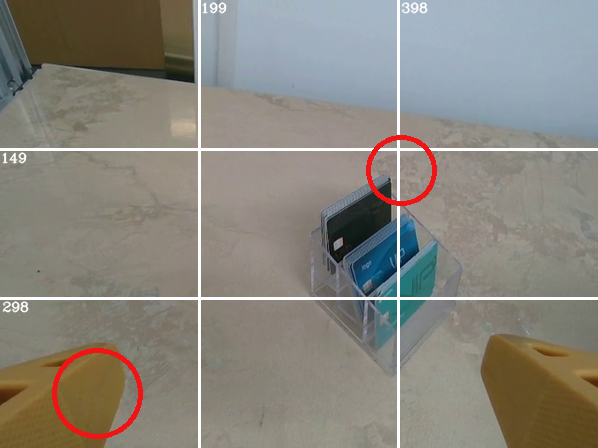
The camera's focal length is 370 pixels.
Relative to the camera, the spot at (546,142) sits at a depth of 59.5 cm.
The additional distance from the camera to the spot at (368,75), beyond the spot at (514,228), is 16.6 cm.
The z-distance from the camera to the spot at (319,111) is 53.9 cm.
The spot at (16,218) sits 33.1 cm from the camera.
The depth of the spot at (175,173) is 40.4 cm.
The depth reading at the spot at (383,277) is 30.4 cm.
